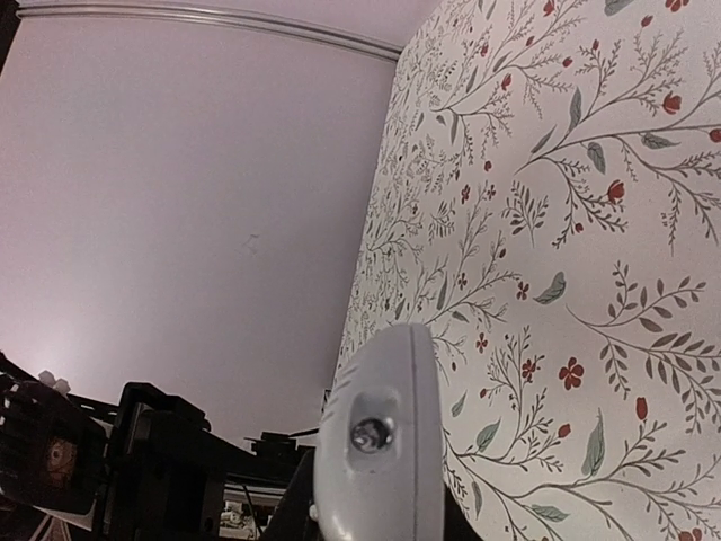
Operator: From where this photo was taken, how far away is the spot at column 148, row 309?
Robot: 69.7 cm
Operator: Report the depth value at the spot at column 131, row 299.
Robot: 68.7 cm
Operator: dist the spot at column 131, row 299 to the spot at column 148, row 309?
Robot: 4.2 cm
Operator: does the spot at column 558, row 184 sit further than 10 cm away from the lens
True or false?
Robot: true
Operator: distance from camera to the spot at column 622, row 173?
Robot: 15.5 cm
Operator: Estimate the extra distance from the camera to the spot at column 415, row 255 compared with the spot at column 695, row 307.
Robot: 31.8 cm
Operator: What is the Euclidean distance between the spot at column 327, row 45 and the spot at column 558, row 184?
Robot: 68.5 cm
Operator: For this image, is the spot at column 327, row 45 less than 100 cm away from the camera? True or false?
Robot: true
